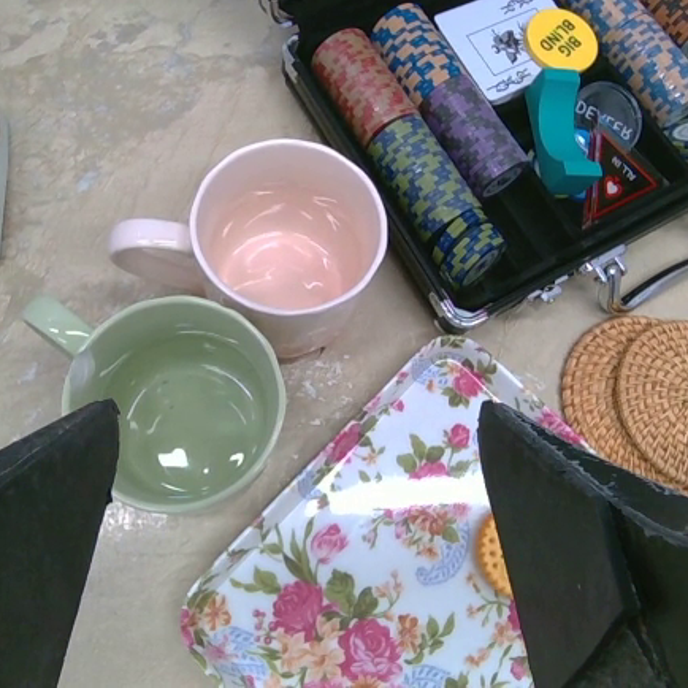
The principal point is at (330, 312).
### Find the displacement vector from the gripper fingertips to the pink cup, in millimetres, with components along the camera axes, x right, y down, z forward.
(-19, -64, 209)

